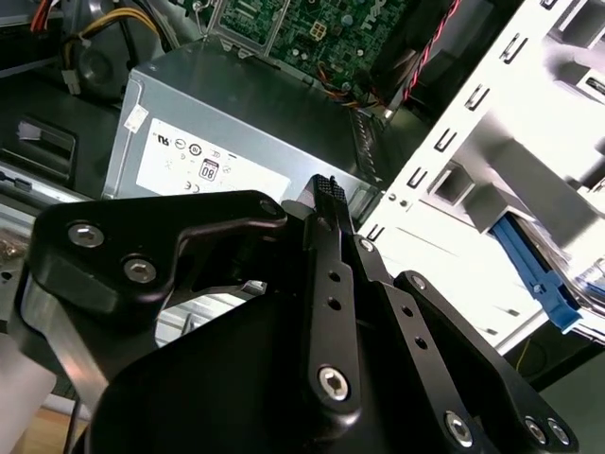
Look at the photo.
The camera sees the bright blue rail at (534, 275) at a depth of 28.7 centimetres.
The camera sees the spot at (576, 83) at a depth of 29.3 centimetres.
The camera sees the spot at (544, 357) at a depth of 169.8 centimetres.
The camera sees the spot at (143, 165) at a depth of 20.5 centimetres.
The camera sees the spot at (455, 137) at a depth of 17.3 centimetres.
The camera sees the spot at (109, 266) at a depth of 6.9 centimetres.
